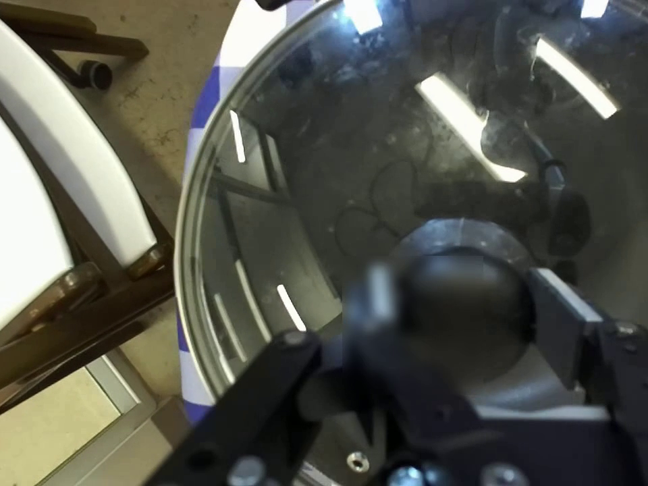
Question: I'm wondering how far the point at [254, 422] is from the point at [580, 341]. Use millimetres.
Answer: ~83 mm

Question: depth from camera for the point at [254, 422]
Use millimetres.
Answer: ~94 mm

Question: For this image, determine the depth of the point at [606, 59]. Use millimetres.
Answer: ~187 mm

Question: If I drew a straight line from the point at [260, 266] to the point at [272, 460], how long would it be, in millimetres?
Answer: ~143 mm

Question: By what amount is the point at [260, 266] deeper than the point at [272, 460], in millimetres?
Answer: ~138 mm

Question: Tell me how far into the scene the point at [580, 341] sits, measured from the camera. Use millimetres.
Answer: ~120 mm

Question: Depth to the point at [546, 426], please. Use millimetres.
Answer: ~90 mm

